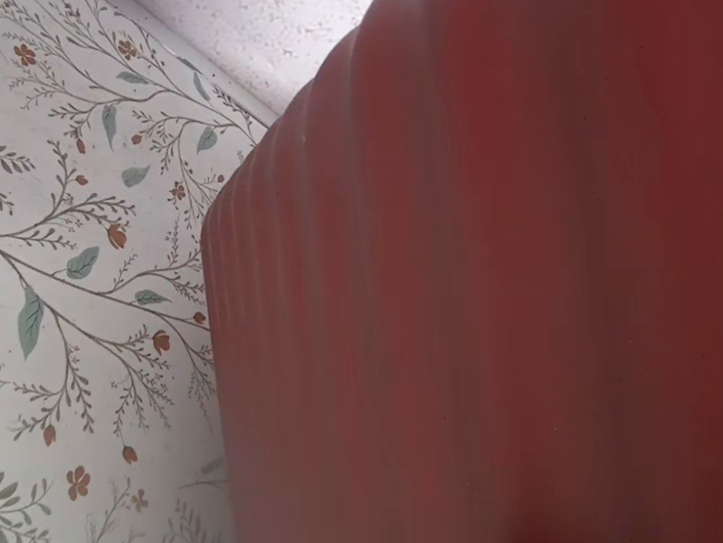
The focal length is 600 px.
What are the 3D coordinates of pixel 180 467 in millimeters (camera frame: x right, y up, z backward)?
(-117, -118, -369)

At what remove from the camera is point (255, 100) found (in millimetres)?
518

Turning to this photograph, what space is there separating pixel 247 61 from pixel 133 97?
0.453 ft

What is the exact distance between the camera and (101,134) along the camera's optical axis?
376 millimetres

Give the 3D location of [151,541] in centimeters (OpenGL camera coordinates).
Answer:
(-12.6, -15.2, -34.1)

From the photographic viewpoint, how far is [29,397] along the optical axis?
0.30 m

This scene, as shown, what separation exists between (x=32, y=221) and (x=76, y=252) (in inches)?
1.27

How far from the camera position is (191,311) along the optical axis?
15.93 inches

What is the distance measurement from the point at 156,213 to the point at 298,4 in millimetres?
206

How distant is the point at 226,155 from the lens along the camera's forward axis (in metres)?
0.47

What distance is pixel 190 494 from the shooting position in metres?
0.37

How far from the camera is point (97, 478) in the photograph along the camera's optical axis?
1.047ft

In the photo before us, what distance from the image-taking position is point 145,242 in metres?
0.39

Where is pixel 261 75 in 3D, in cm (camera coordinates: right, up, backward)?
(-9.2, 16.6, -53.1)

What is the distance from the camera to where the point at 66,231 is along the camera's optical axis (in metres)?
0.34

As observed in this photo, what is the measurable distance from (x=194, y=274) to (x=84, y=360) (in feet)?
0.35
